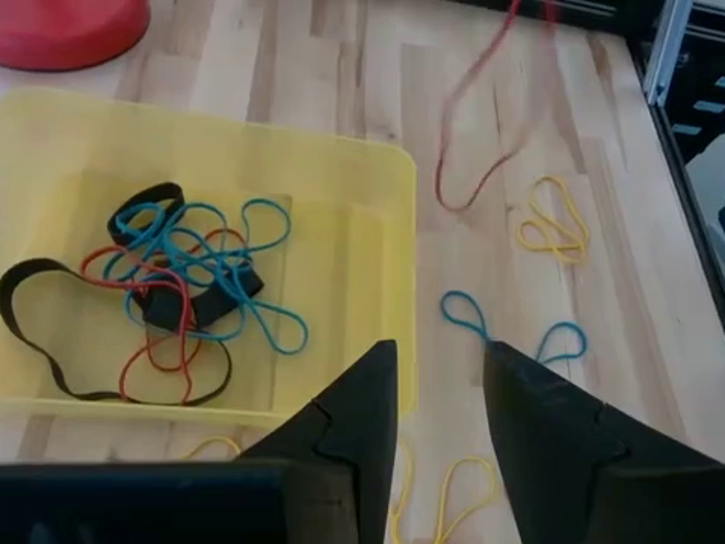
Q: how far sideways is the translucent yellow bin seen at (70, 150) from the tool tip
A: Left by 23.5 cm
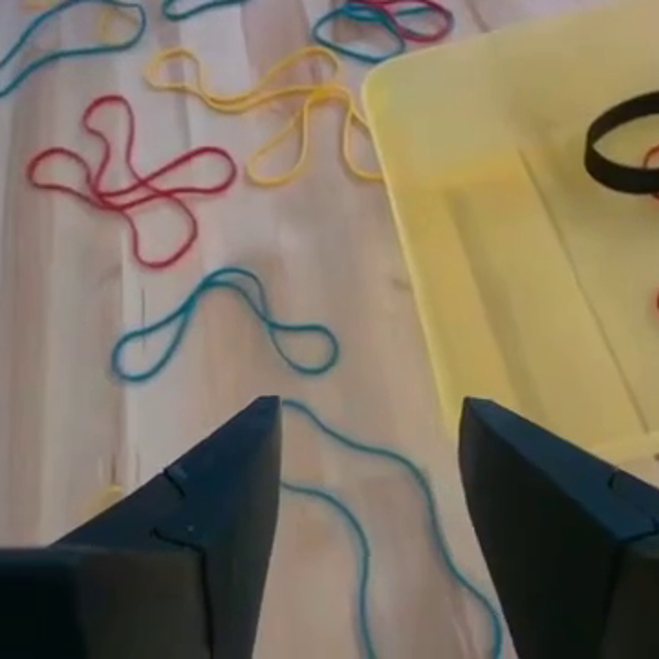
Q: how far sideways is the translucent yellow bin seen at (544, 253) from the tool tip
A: Right by 9.2 cm
